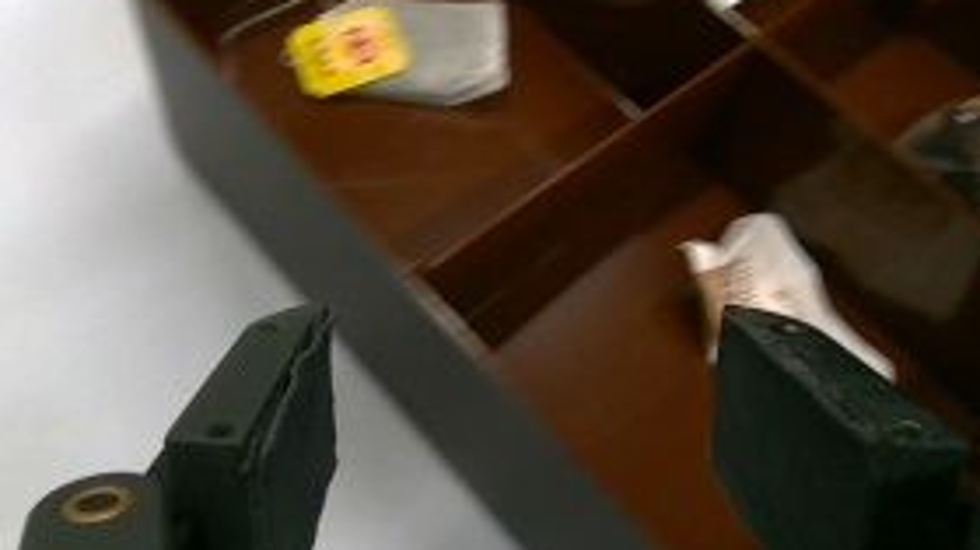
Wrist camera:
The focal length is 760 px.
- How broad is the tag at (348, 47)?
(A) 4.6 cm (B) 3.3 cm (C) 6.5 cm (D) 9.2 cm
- B
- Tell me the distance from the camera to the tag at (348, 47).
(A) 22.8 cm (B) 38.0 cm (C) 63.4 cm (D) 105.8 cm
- A
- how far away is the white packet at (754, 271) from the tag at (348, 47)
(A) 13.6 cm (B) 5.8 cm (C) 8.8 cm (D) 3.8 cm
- A
